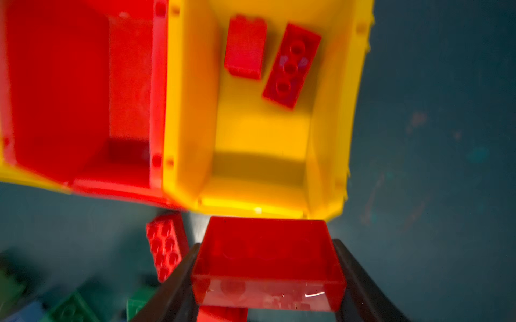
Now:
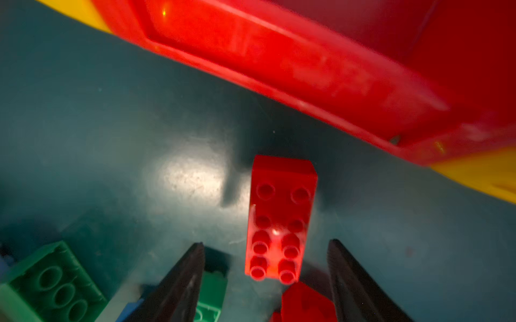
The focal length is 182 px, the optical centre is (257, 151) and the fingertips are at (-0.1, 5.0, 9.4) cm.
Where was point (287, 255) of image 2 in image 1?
[169, 263]
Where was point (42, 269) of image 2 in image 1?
[63, 310]
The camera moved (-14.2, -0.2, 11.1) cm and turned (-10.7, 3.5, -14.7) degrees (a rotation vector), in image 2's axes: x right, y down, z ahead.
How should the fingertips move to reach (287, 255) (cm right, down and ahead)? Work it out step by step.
Same point in image 1: (169, 263)
Lens distortion: small
Corrected for the turn = (169, 263) rotated by (10.7, -3.5, 14.7) degrees = (142, 199)
Parallax in x = 142 - 287 = -145 px
Pixels from centre = 142 - 257 = -115 px
Depth = (focal length * move right - pixels from centre * move ahead) / parallax = (182 * (-14.2) - (-115) * 11.1) / (-145) = (-2584.4 - (-1276.5)) / (-145) = -1307.9 / (-145) = 9.0 cm
Right of the camera: about 1.5 cm
Down from the camera: about 4.9 cm
From the fingertips = (right, down, depth) - fingertips = (1.5, 4.9, 9.0) - (-0.1, 5.0, 9.4) = (1.6, -0.1, -0.4) cm
Would the fingertips close on that exact spot? yes
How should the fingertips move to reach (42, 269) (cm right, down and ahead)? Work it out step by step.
Same point in image 1: (63, 310)
Lens distortion: small, but non-square pixels can throw off triangulation
Depth: about 12.3 cm
Right of the camera: about -14.6 cm
Down from the camera: about 7.5 cm
From the fingertips = (right, down, depth) - fingertips = (-14.6, 7.5, 12.3) - (-0.1, 5.0, 9.4) = (-14.5, 2.5, 2.9) cm
Would the fingertips close on that exact spot? no
